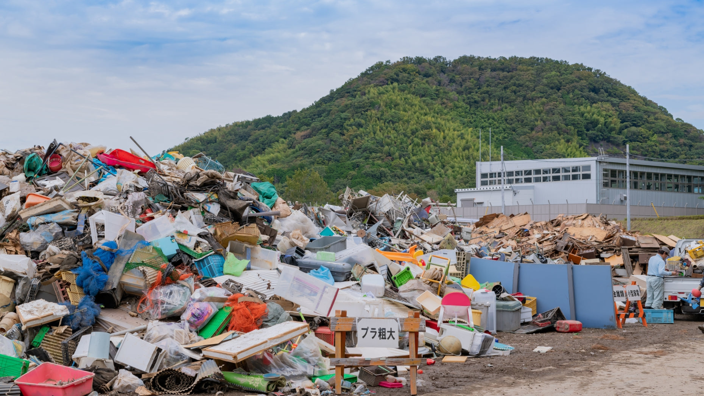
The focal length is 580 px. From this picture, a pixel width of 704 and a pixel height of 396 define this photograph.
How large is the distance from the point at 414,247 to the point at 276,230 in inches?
165

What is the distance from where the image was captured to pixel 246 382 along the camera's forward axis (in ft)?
19.1

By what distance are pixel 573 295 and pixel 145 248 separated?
7687 mm

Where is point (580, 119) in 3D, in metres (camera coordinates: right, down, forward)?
(25.87, -8.86, 65.25)

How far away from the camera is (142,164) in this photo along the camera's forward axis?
1265 cm

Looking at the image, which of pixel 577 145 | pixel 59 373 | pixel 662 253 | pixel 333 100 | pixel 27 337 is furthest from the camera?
pixel 333 100

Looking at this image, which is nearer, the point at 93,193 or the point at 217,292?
the point at 217,292

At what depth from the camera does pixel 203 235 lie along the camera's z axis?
964cm

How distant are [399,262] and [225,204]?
3.74 m

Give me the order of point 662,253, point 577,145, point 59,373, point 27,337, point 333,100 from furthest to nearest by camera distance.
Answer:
1. point 333,100
2. point 577,145
3. point 662,253
4. point 27,337
5. point 59,373

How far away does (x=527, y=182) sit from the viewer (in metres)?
42.0

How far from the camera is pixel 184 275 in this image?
26.9 ft

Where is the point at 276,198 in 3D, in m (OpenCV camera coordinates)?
(-1.67, 0.00, 12.78)

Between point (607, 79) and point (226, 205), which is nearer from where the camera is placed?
point (226, 205)

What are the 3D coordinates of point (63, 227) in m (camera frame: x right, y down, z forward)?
(-4.72, 0.49, 9.43)

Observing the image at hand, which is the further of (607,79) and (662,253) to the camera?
(607,79)

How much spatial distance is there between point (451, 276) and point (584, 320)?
102 inches

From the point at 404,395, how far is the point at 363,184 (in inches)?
1870

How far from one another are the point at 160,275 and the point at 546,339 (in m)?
6.23

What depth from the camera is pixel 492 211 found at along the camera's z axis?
37.1 metres

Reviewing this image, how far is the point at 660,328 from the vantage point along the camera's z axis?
10.7m

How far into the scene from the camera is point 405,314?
8.99m

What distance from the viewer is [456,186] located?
5475cm
